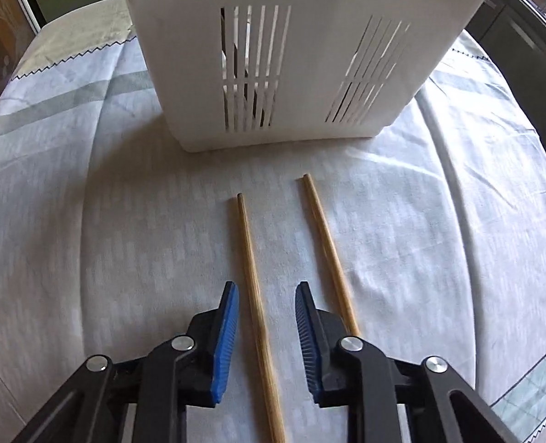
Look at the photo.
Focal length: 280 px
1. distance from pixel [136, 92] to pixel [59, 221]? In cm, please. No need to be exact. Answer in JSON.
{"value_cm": 11}
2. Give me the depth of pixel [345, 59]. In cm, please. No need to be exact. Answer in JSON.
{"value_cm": 10}
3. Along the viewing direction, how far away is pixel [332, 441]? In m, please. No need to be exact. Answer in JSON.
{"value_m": 0.12}
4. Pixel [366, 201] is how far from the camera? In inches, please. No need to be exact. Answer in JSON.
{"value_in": 6}
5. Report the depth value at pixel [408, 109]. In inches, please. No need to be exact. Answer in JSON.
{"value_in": 8}
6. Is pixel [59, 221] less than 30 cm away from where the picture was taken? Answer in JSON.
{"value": true}
